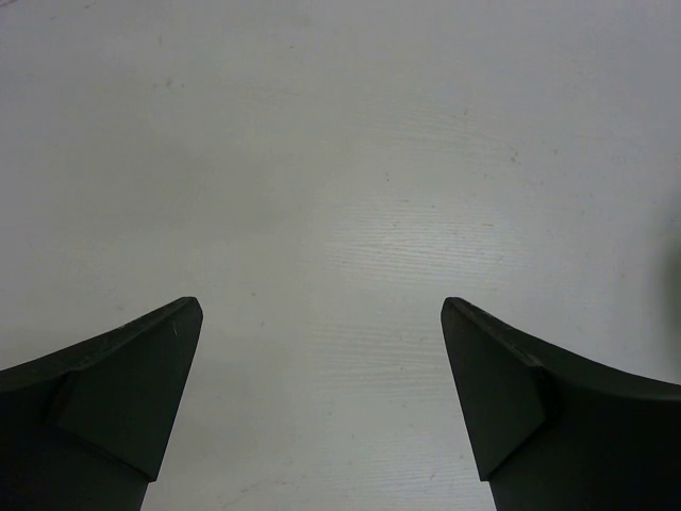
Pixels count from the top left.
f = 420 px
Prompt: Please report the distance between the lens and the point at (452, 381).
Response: Looks like 342 mm.

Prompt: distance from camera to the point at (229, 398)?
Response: 311 mm.

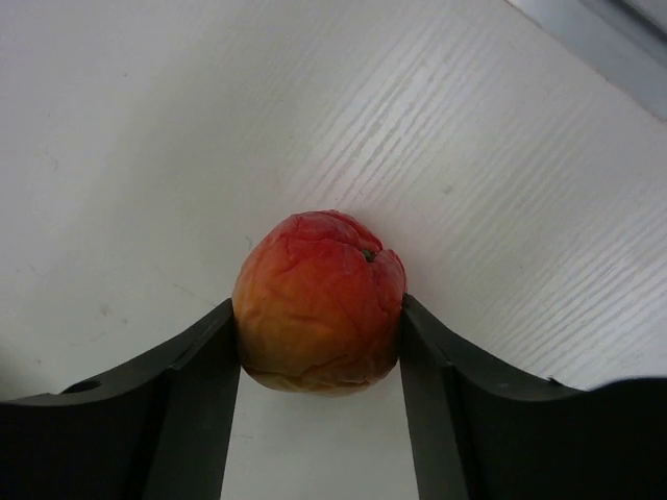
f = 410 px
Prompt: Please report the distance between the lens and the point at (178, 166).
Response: Looks like 191 mm.

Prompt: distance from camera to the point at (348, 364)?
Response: 118 mm.

